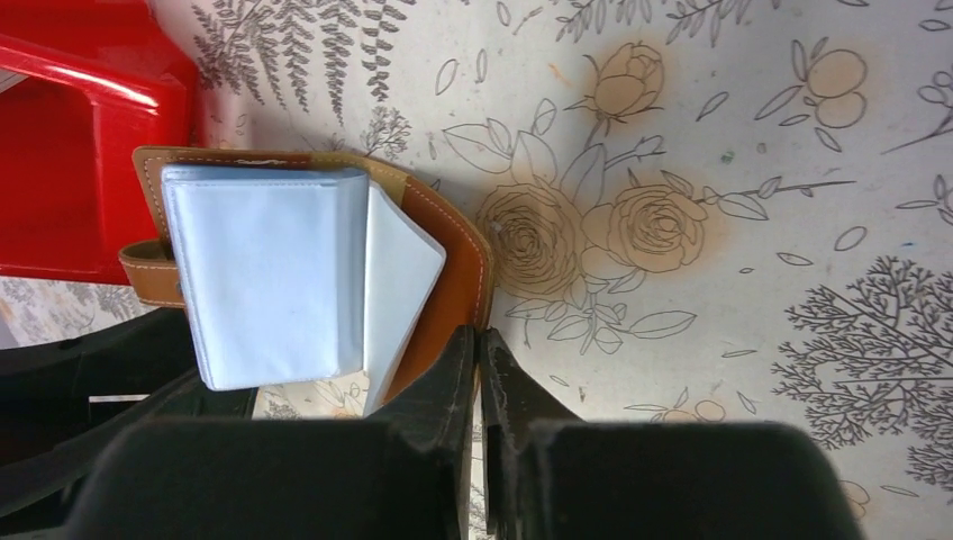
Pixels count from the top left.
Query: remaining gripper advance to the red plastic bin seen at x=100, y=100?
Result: about 7.7 cm
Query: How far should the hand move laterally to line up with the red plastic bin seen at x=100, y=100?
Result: left 13.6 cm
